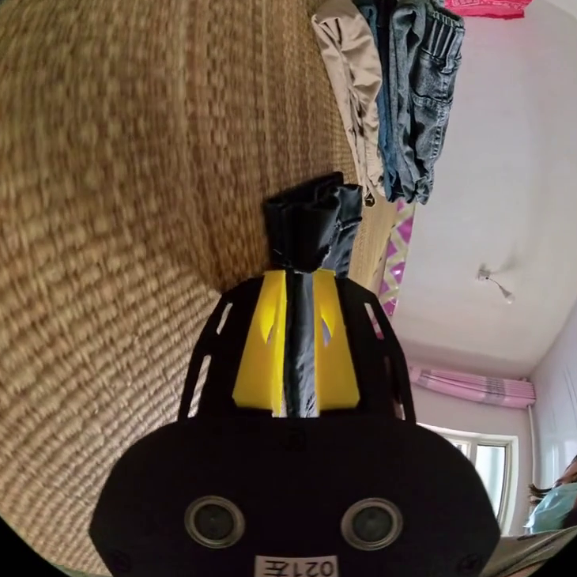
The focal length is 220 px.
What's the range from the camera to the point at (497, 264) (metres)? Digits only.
1.955
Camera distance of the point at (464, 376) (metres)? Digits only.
2.654
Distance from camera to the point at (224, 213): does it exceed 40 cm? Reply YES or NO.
NO
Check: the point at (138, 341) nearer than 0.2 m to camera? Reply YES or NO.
YES
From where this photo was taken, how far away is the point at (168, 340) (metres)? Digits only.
0.150
